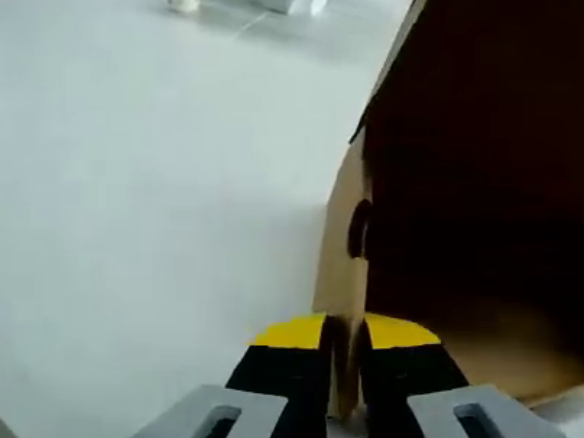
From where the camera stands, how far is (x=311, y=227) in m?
0.223

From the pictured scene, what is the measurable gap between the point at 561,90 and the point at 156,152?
0.287 m

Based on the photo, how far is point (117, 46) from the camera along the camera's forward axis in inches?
12.30

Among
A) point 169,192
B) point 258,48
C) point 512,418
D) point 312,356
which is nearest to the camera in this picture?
point 512,418

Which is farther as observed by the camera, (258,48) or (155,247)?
(258,48)

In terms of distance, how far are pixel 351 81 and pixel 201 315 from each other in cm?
30.6

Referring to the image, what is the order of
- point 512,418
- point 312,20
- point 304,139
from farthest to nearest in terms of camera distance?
1. point 312,20
2. point 304,139
3. point 512,418

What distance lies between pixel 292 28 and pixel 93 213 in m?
0.375

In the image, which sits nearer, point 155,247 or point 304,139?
point 155,247

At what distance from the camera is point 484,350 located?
0.503 feet

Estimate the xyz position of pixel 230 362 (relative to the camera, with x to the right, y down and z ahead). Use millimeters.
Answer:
(-39, 86, 167)

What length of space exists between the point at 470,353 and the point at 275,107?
0.269 metres

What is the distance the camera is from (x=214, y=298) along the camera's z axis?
7.33 inches

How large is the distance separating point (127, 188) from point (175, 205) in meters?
0.045

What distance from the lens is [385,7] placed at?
551mm

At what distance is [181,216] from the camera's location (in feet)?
0.694

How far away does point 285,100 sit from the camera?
0.973 ft

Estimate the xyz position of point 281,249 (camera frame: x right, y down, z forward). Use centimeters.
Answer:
(-0.8, 2.1, 21.1)

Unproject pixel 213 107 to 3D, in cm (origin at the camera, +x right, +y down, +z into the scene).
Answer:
(-7.9, -10.4, 27.5)

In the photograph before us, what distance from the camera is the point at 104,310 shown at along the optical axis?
0.166 metres

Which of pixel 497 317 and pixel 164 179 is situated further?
pixel 164 179

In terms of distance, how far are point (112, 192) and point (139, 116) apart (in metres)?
0.088

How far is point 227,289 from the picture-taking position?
19.1 cm
